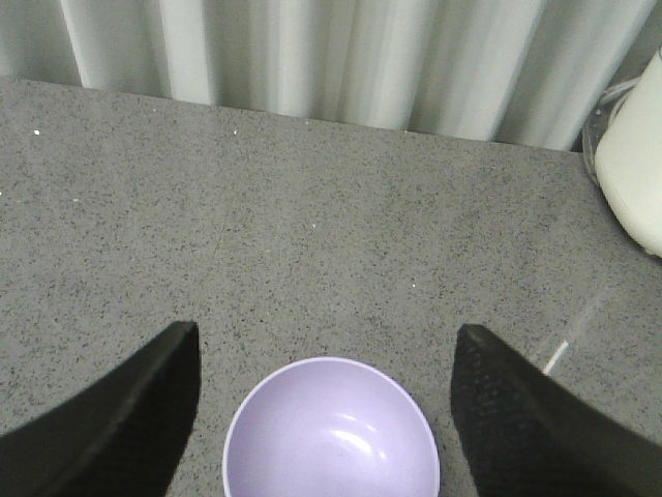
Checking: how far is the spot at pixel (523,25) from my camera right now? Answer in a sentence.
The spot at pixel (523,25) appears at a camera distance of 22.5 inches.
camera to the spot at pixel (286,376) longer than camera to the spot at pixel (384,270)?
Nope.
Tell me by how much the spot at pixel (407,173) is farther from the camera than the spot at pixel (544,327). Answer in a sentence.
Subtracting the depth of the spot at pixel (544,327) from that of the spot at pixel (407,173) gives 5.5 inches.
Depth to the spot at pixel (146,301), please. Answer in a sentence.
The spot at pixel (146,301) lies at roughly 17.9 inches from the camera.
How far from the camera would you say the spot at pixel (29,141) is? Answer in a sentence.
The distance between the lens and the spot at pixel (29,141) is 23.2 inches.
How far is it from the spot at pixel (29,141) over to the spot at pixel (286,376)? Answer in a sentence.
The 3D distance between the spot at pixel (29,141) and the spot at pixel (286,376) comes to 17.4 inches.
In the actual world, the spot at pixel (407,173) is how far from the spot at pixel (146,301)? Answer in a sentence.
distance from the spot at pixel (407,173) to the spot at pixel (146,301) is roughly 12.9 inches
